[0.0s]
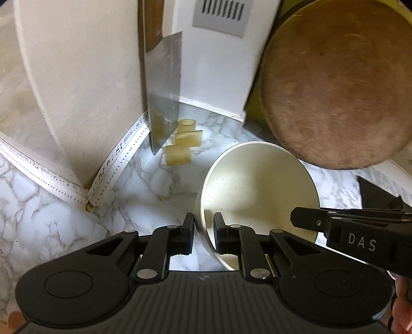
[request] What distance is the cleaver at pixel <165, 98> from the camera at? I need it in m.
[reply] approximately 0.278 metres
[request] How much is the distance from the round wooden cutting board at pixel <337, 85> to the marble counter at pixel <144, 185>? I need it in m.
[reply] approximately 0.345 metres
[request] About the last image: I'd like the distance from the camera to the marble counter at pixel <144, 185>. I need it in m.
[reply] approximately 0.292 metres
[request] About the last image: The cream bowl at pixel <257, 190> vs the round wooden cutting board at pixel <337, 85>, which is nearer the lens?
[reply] the cream bowl
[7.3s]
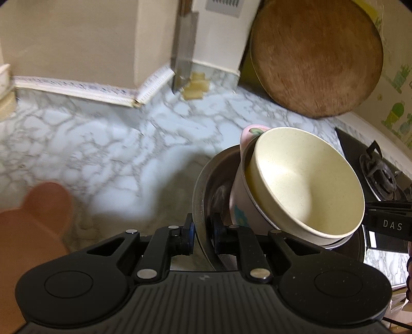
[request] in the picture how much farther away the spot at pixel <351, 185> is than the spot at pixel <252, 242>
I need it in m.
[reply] approximately 0.055 metres
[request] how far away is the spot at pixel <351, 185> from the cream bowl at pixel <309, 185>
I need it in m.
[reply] approximately 0.044 metres
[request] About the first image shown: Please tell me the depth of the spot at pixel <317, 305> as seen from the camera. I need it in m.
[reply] approximately 0.038 metres
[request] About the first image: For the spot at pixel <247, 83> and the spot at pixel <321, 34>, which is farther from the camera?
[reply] the spot at pixel <247, 83>
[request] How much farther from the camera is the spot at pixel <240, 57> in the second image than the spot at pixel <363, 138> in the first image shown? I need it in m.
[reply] 0.126 metres
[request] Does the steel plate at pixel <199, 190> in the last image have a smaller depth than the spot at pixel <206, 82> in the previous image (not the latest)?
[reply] yes
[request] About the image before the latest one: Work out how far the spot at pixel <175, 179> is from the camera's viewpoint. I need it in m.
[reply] approximately 0.307 metres
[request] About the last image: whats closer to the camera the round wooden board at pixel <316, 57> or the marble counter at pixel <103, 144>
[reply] the marble counter
